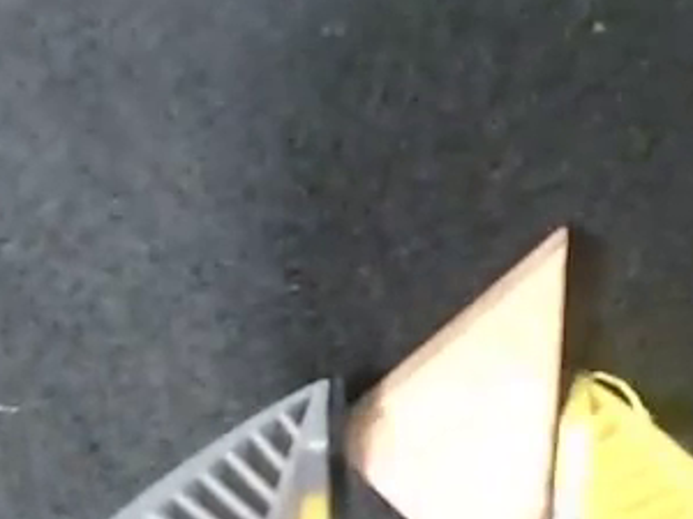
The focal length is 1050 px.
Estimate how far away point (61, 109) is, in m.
0.114
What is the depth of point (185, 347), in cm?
12.2
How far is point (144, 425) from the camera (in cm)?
12.6
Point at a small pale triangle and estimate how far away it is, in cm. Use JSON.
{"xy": [472, 418], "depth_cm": 11.7}
